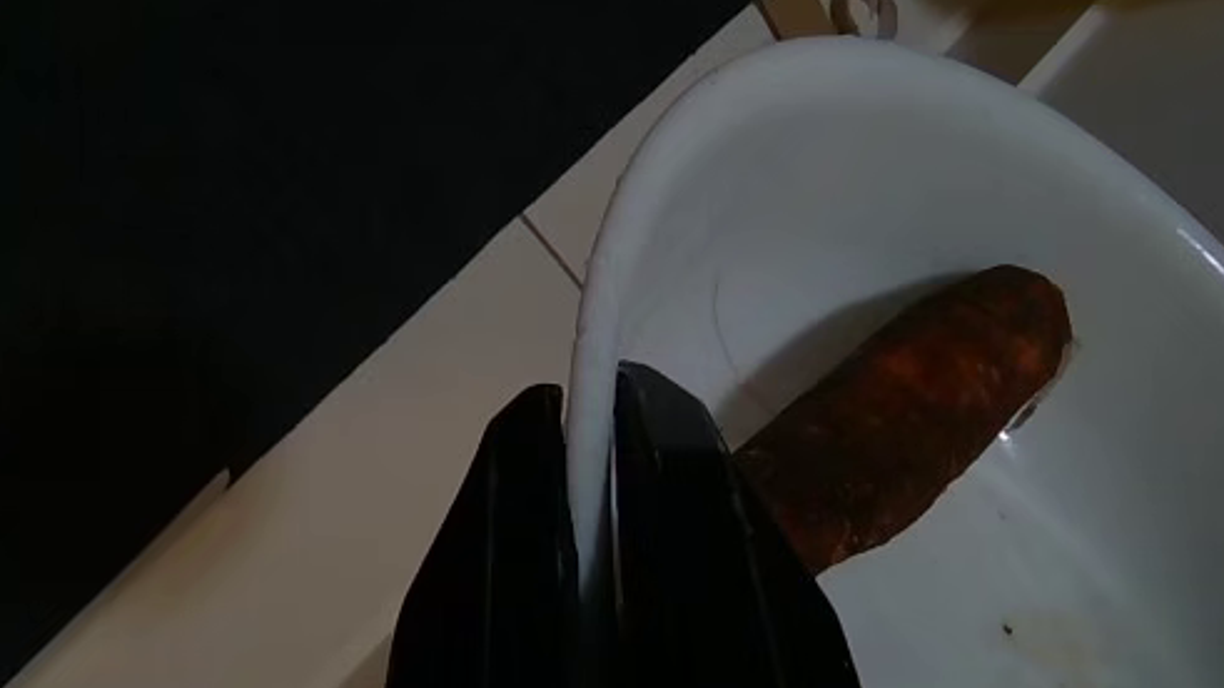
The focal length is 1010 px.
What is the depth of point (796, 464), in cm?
12.5
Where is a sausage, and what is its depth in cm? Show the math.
Position in the image: (898, 412)
Endpoints: (863, 345), (966, 466)
Apparent size = sqrt((966 - 863)^2 + (466 - 345)^2) = 159 px
Actual size ≈ 2.1 cm
Distance = focal length * actual size / apparent size = 1010 * 2.1 / 159 = 13.3 cm
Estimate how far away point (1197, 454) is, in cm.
16.1
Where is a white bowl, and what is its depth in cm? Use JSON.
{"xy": [998, 641], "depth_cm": 15.2}
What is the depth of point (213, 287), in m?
0.63
